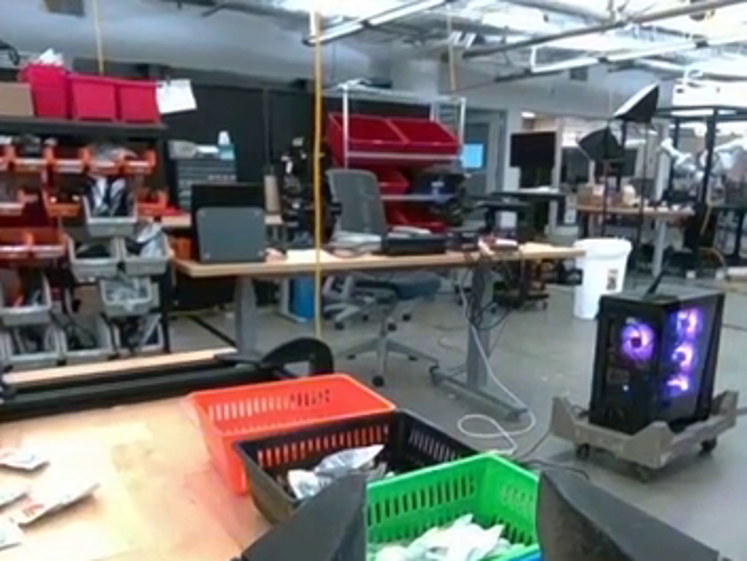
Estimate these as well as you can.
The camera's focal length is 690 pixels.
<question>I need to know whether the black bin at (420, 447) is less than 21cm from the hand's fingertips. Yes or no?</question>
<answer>no</answer>
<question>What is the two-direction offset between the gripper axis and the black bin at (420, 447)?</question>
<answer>1.8cm right and 19.0cm down</answer>
